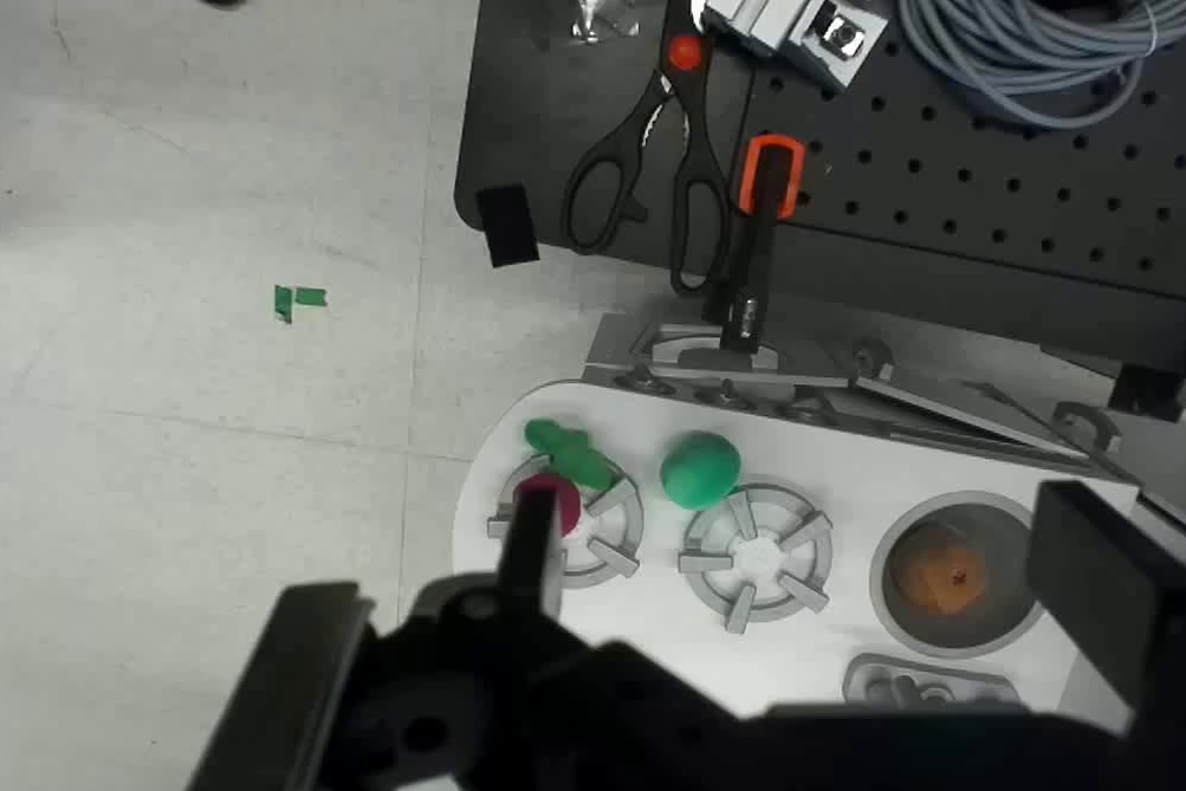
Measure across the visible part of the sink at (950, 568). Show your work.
True size ≈ 15.2 cm
Endpoints: (942, 495), (961, 658)
Size in pixels = √((961 - 942)² + (658 - 495)²) = 164 px
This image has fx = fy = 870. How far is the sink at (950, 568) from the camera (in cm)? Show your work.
Depth = focal length · true size / size in pixels = 870 · 15.2 / 164 = 80.6 cm
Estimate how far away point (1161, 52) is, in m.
0.530
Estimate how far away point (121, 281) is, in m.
1.243
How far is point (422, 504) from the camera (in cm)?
132.1
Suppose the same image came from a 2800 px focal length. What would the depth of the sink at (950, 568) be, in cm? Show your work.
Depth = focal length · true size / size in pixels = 2800 · 15.2 / 164 = 259.5 cm
